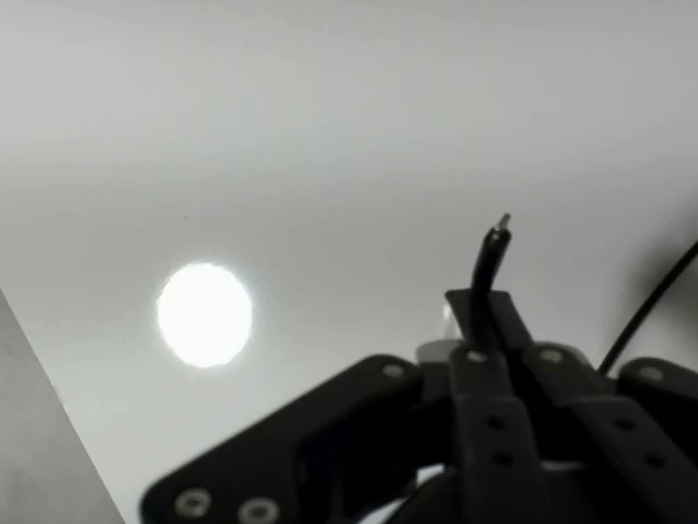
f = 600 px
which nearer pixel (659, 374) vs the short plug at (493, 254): pixel (659, 374)
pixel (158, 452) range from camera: 32.4 cm
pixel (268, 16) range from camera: 30.7 cm
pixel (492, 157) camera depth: 27.6 cm
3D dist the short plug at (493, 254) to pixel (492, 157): 13.2 cm
